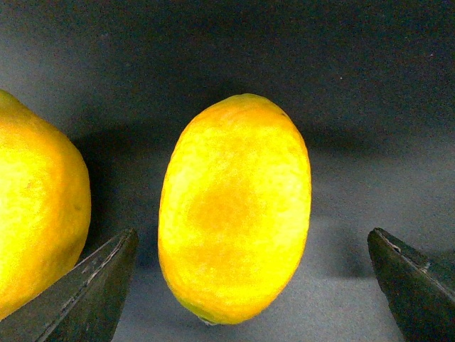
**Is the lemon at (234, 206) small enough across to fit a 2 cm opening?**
no

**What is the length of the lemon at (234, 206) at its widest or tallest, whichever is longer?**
7.3 cm or so.

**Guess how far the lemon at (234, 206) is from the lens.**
Somewhere near 8.0 cm.

